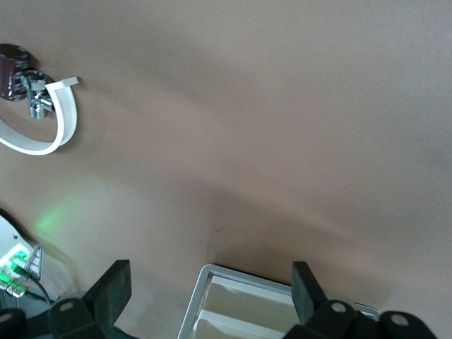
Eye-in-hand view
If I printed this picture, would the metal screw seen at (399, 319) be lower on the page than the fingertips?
Yes.
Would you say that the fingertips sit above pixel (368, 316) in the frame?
Yes.
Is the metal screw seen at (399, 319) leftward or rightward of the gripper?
Right, that's it.
